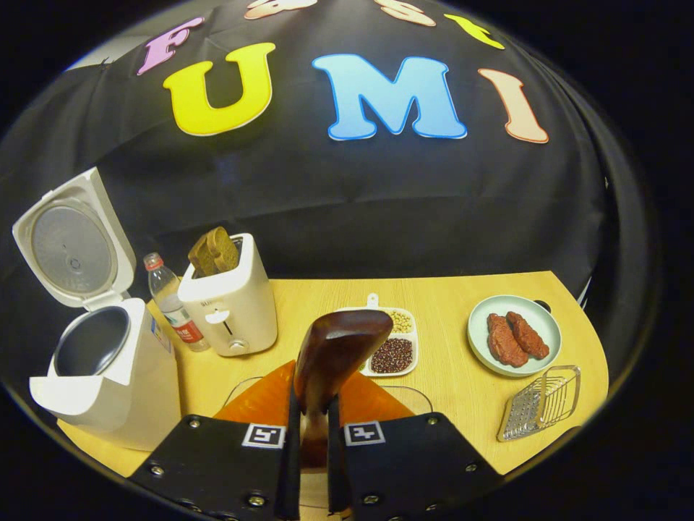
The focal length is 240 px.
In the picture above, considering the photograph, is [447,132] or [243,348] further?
[447,132]

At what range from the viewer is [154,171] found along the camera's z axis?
1.444ft

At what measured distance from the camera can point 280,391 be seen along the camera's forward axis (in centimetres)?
9.4

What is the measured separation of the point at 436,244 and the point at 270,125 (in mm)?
545

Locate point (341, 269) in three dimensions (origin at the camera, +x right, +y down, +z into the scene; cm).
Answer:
(-1.5, 2.9, 65.1)

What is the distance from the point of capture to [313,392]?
0.270ft

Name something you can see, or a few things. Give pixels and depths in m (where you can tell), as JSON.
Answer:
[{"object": "white toaster", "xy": [225, 304], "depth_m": 0.280}, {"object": "cooker", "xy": [114, 377]}, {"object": "water bottle", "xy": [168, 297]}, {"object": "metal rack", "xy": [536, 404]}, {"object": "dark wooden spoon", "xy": [338, 347], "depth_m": 0.069}]

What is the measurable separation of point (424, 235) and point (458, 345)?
34.3 centimetres

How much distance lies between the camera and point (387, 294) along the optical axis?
0.499m

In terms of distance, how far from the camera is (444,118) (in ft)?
1.470

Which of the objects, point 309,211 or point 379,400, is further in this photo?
point 309,211

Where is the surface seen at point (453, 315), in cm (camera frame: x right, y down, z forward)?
(21.6, 12.0, 42.1)

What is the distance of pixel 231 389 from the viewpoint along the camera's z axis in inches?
11.17

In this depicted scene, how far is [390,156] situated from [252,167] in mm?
335

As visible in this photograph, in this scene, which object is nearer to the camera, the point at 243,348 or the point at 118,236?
the point at 118,236

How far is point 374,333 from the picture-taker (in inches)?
2.74

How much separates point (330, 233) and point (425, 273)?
0.304 m

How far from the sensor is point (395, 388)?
11.37 inches
